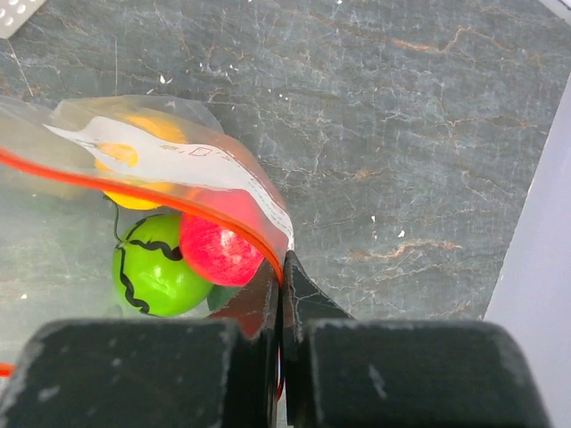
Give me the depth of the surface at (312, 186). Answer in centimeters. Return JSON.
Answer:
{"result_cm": 40.6}
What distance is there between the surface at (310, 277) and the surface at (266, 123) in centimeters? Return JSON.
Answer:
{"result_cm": 18.5}
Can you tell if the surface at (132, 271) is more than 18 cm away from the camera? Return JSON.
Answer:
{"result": true}
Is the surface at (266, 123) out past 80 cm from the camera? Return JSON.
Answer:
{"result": false}
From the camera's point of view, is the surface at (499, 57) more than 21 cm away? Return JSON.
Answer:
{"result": true}
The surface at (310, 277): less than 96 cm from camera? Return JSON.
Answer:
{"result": true}
